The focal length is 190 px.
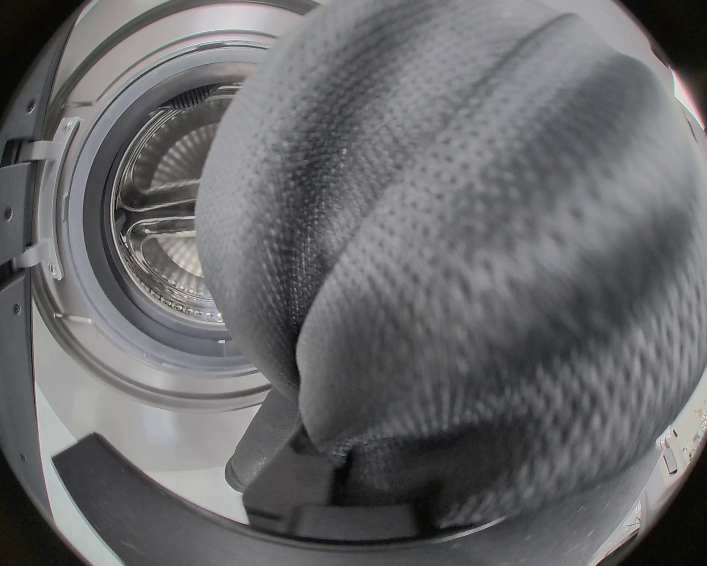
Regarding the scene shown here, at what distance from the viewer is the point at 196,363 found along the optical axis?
0.158m

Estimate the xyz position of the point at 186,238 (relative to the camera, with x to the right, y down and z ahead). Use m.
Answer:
(-0.358, -0.094, 0.326)

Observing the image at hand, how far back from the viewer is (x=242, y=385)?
198 mm

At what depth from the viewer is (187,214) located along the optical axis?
0.306 metres

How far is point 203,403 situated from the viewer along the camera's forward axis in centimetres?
17.1

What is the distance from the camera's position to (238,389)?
0.644 feet

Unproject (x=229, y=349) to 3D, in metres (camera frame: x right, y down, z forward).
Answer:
(-0.146, 0.079, 0.195)

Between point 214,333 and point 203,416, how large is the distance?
4.43 inches

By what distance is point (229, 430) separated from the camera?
0.208 metres

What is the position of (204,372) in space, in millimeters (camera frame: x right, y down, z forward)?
(-161, 97, 163)

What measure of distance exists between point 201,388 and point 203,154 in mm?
398

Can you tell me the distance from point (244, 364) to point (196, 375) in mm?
57

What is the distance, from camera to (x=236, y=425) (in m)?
0.213

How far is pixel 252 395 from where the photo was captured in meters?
0.212

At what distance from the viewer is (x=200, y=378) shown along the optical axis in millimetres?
162
